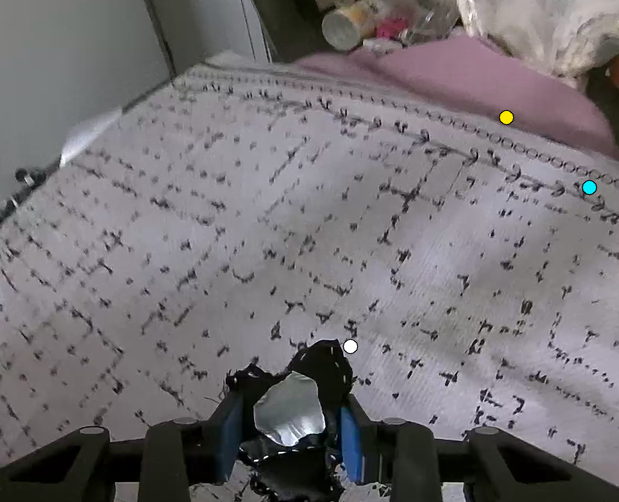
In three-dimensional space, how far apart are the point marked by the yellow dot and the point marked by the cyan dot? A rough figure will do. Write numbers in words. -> One hundred twenty-two millimetres
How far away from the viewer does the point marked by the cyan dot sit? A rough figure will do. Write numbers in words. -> Two hundred sixty-eight millimetres
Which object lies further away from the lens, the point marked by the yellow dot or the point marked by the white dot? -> The point marked by the yellow dot
